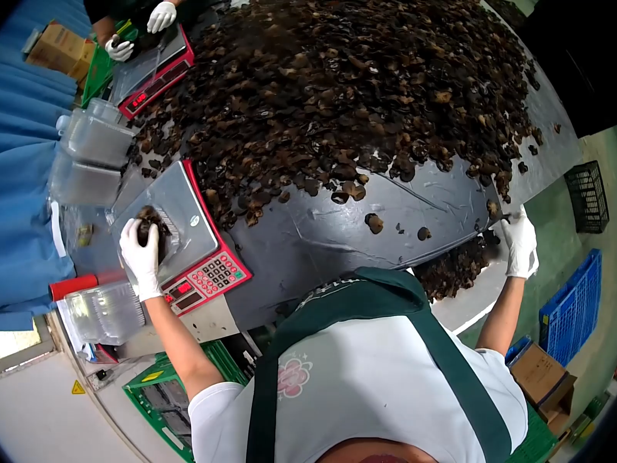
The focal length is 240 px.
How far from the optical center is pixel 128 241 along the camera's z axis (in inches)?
14.39

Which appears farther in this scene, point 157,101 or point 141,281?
point 157,101

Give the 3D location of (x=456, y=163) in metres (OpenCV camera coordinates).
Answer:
(0.350, -0.161, 0.466)

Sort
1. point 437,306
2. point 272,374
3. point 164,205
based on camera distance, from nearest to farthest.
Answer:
point 272,374 → point 164,205 → point 437,306

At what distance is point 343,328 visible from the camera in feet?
0.832

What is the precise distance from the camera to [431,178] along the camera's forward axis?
1.584 ft

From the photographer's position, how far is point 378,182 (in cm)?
49.8

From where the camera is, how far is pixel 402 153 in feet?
1.561

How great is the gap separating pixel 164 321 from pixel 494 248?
1.271m

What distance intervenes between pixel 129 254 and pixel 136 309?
292mm

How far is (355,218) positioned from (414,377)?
36.1 centimetres

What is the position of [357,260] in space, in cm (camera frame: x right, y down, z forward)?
(10.5, 6.3, 50.2)

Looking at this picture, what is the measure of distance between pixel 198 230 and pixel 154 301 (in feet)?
0.554

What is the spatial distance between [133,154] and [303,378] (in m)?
0.752

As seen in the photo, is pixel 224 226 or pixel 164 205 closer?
pixel 164 205

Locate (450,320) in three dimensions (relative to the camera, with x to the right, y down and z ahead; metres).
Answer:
(0.523, 0.321, 0.712)

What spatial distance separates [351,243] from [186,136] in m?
0.509

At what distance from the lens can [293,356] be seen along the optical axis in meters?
0.242

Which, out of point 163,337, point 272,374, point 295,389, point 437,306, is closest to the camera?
point 295,389

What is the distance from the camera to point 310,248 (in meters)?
0.519

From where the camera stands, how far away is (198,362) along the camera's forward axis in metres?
0.354

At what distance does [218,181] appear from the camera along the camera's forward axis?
521 millimetres

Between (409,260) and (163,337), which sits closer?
(163,337)
